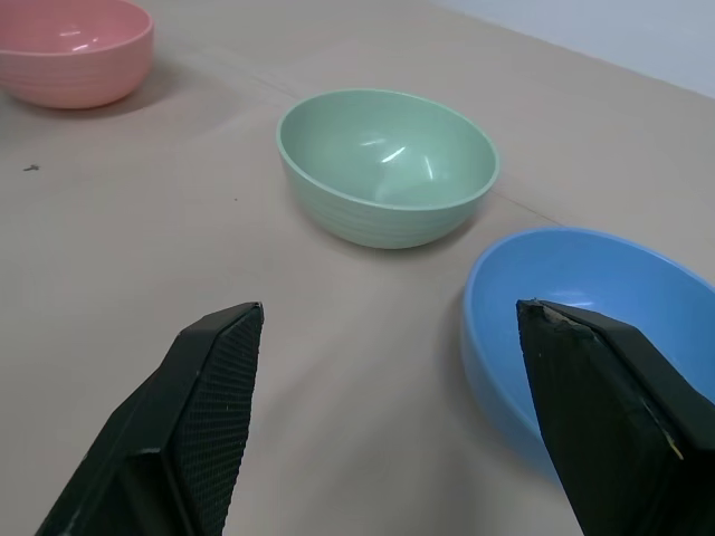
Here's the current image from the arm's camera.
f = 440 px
(1) the green bowl at (388, 168) how wide
Give it in inches.
Solution: 4.8 inches
(2) please estimate depth for the green bowl at (388, 168)
Give it in inches.
Solution: 12.0 inches
(3) Along the viewing direction, how far away is the pink bowl at (80, 73) (inches)?
Solution: 11.7 inches
